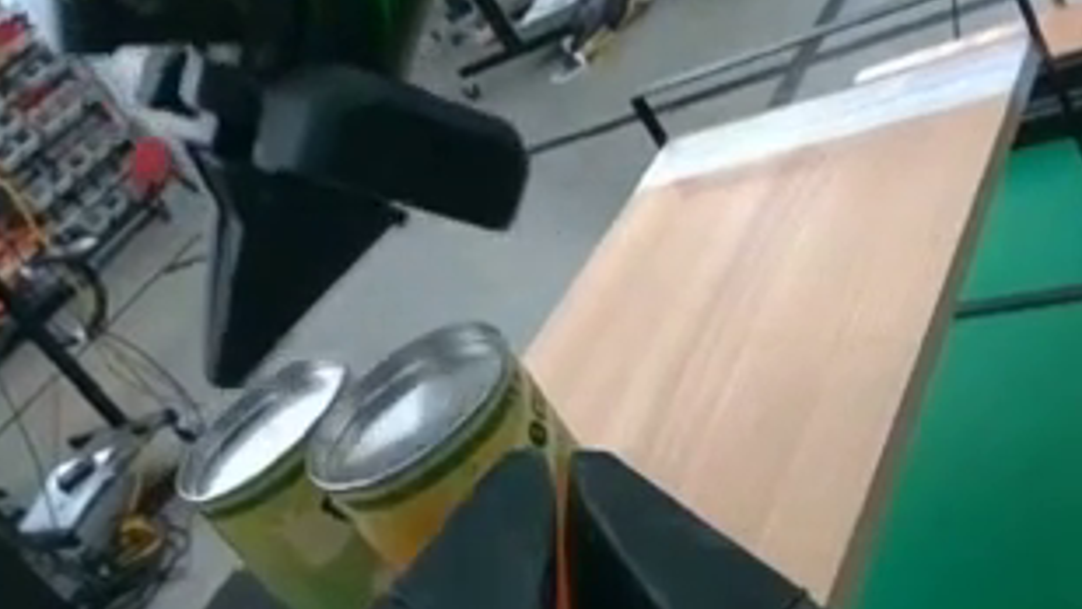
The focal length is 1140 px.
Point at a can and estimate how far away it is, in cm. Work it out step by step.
Position in the image: (439, 411)
Opposite edges: (348, 512), (537, 386)
Size in the image = √((537 - 348)² + (512 - 386)²) = 227 px
Physical size ≈ 6.1 cm
Distance = focal length × physical size / size in the image = 1140 × 6.1 / 227 = 30.6 cm
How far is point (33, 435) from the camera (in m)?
3.800
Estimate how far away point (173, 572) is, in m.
2.957
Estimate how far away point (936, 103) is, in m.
0.492
